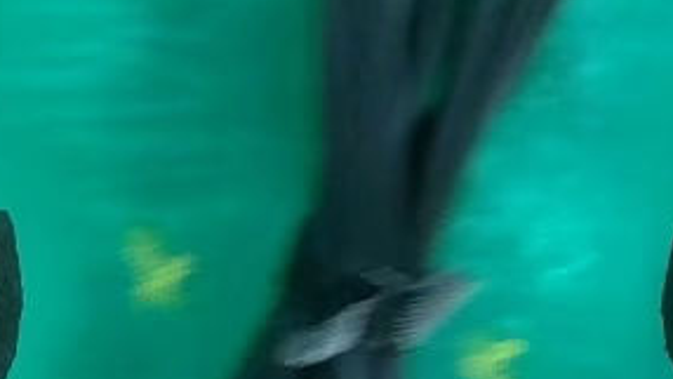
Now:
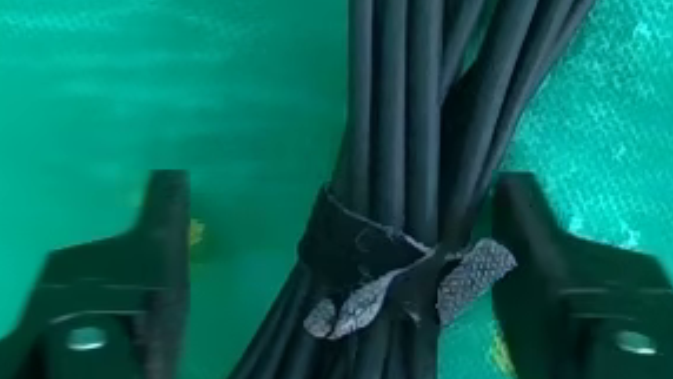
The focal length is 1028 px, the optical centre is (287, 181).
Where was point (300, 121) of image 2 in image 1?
[274, 159]
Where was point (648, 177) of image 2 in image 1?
[595, 200]
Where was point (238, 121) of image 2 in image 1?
[217, 161]
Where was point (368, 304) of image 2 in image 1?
[341, 331]
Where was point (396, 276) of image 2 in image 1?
[366, 304]
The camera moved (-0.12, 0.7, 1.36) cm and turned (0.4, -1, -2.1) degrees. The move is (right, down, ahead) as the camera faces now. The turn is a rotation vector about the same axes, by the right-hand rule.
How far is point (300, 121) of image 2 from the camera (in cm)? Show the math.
Same point in image 1: (274, 159)
Lens distortion: small
Corrected for the turn = (274, 159) rotated by (-0.4, 1, 2.1) degrees = (293, 166)
Disparity in y = 166 - 121 = 45 px
Pixels from centre = 166 - 181 = -15 px
Depth = (focal length · move down - pixels from centre · move ahead) / disparity = (1028 · 0.7 - (-15) · 1.36) / 45 = (719.6 - (-20.4)) / 45 = 740 / 45 = 16.4 cm
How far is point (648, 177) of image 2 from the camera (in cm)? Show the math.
Same point in image 1: (595, 200)
Lens distortion: small
Corrected for the turn = (595, 200) rotated by (-0.4, 1, 2.1) degrees = (614, 219)
Disparity in y = 219 - 177 = 42 px
Pixels from centre = 219 - 181 = 38 px
Depth = (focal length · move down - pixels from centre · move ahead) / disparity = (1028 · 0.7 - 38 · 1.36) / 42 = (719.6 - 51.68) / 42 = 667.92 / 42 = 15.9 cm
